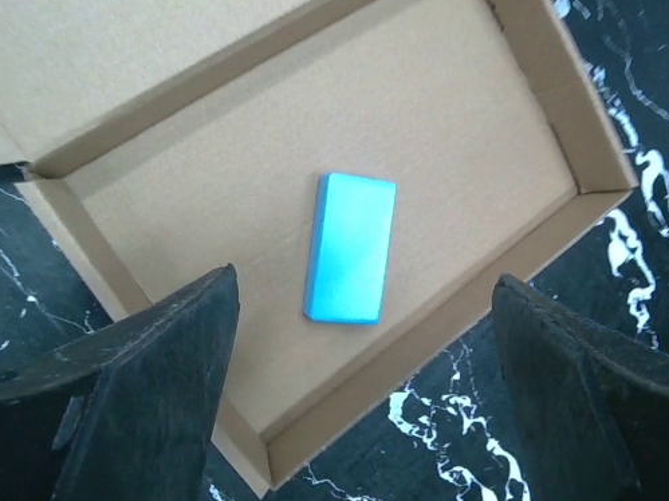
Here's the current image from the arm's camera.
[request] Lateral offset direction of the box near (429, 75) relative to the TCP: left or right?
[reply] Right
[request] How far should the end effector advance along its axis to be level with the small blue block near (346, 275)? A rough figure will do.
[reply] Approximately 3 centimetres
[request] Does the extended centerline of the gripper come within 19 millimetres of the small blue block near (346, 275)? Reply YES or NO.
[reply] NO
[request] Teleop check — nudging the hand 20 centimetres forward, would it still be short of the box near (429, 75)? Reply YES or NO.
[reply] NO
